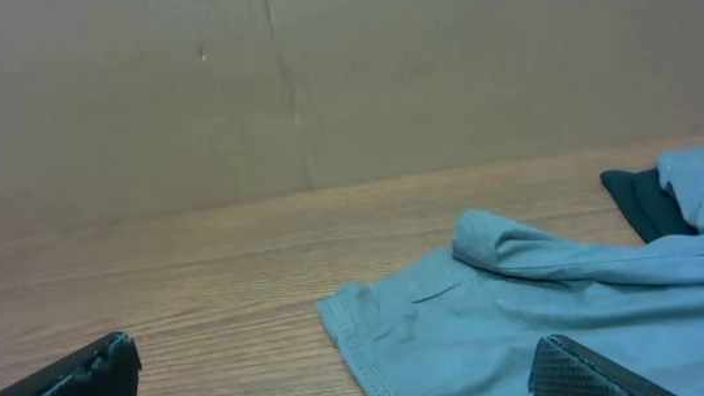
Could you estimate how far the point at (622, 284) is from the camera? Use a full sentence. Relative to the camera, the point at (622, 284) sits at a depth of 13.2 inches.
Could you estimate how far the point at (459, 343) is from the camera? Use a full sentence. Relative to the camera, the point at (459, 343) sits at a depth of 12.5 inches.
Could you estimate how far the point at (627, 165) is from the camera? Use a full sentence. Relative to the camera, the point at (627, 165) sits at a depth of 20.9 inches.
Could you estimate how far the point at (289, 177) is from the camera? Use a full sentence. Relative to the camera, the point at (289, 177) sits at a depth of 24.9 inches.
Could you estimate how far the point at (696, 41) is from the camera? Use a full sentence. Relative to the camera, the point at (696, 41) sits at a depth of 21.0 inches.
